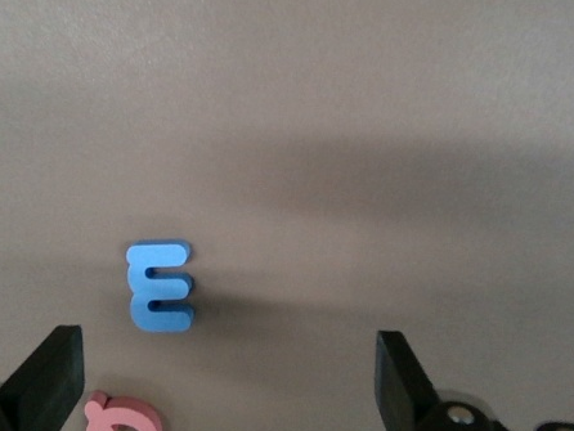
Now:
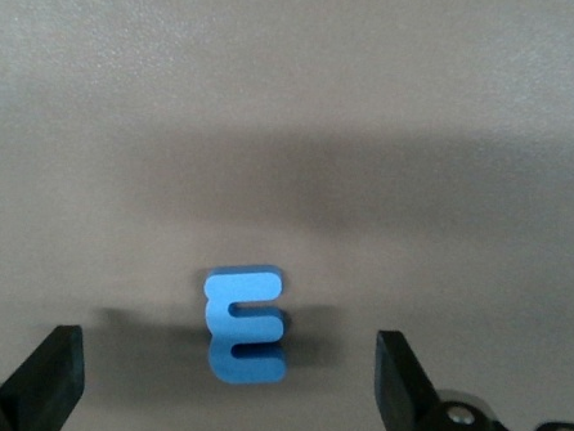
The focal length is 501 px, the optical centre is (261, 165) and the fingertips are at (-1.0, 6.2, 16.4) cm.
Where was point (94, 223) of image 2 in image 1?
[43, 203]
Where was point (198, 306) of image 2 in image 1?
[121, 269]
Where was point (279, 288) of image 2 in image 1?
[186, 257]
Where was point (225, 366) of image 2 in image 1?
[143, 317]
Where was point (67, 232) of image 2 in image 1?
[22, 211]
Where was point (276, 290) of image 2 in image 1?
[183, 258]
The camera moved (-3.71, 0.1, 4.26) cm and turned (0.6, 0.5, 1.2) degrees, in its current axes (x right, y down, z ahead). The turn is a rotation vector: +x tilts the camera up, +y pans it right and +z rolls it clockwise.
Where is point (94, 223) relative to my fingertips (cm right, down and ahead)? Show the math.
Same point in image 1: (43, 203)
Lens distortion: small
Without the rotation = (43, 203) rotated by (-0.6, -0.5, -1.2) degrees = (38, 213)
Parallax in x = 38 − 94 = -56 px
Pixels from centre = 38 − 261 = -223 px
Depth = (focal length × move right − pixels from centre × move ahead) / parallax = (501 × (-3.71) − (-223) × 4.26) / (-56) = (-1858.71 − (-949.98)) / (-56) = -908.73 / (-56) = 16.2 cm
Right of the camera = (x − centre x) × depth / focal length = (94 − 261) × 16.2 / 501 = -5.4 cm
Down from the camera = (y − centre y) × depth / focal length = (223 − 165) × 16.2 / 501 = 1.9 cm
From the fingertips = (right, down, depth) − fingertips = (-5.4, 1.9, 16.2) − (-1.0, 6.2, 16.4) = (-4.4, -4.3, -0.2) cm
If I closed now, would that point be between the fingertips? no
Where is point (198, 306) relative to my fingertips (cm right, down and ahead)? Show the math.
Same point in image 1: (121, 269)
Lens distortion: small
Without the rotation = (121, 269) rotated by (-0.6, -0.5, -1.2) degrees = (118, 278)
Parallax in x = 118 − 198 = -80 px
Pixels from centre = 118 − 261 = -143 px
Depth = (focal length × move right − pixels from centre × move ahead) / parallax = (501 × (-3.71) − (-143) × 4.26) / (-80) = (-1858.71 − (-609.18)) / (-80) = -1249.53 / (-80) = 15.6 cm
Right of the camera = (x − centre x) × depth / focal length = (198 − 261) × 15.6 / 501 = -2.0 cm
Down from the camera = (y − centre y) × depth / focal length = (306 − 165) × 15.6 / 501 = 4.4 cm
From the fingertips = (right, down, depth) − fingertips = (-2.0, 4.4, 15.6) − (-1.0, 6.2, 16.4) = (-1.0, -1.8, -0.8) cm
If I closed now, would that point be between the fingertips? no
